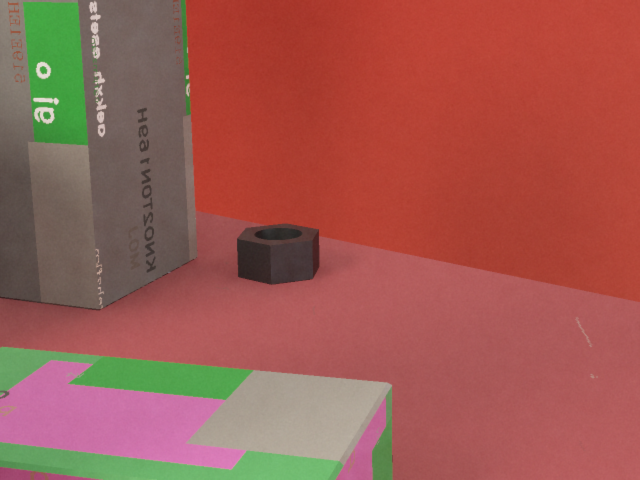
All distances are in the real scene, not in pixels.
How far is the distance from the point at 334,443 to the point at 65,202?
176 mm

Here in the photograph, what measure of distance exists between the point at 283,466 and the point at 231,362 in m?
0.12

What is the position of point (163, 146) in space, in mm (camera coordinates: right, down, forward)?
(-52, -31, 381)

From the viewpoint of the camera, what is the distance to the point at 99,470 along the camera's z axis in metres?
0.19

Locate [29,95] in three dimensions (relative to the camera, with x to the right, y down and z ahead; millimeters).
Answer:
(-87, -44, 345)

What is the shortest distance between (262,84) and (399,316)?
0.47 metres

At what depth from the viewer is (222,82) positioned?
816 millimetres

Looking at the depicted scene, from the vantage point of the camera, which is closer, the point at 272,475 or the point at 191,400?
the point at 272,475

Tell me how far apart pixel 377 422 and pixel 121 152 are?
0.17 m

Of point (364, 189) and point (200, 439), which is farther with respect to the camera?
point (364, 189)

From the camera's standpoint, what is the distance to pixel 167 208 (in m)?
0.39

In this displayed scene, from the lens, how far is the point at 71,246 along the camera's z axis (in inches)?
13.87

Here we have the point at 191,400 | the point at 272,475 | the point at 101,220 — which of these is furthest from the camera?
the point at 101,220

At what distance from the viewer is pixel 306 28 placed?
0.75m

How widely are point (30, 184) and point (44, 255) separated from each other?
23 millimetres

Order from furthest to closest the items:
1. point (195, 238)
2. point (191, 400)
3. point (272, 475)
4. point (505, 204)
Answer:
point (505, 204) → point (195, 238) → point (191, 400) → point (272, 475)

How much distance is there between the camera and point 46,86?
0.34m

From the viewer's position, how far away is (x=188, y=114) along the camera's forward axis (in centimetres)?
39.5

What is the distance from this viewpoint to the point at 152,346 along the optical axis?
1.062 ft

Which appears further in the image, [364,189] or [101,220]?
[364,189]

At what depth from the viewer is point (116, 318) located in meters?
0.35

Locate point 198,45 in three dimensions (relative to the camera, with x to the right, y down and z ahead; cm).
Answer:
(-8.8, -14.0, 82.5)

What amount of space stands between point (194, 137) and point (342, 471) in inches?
26.47
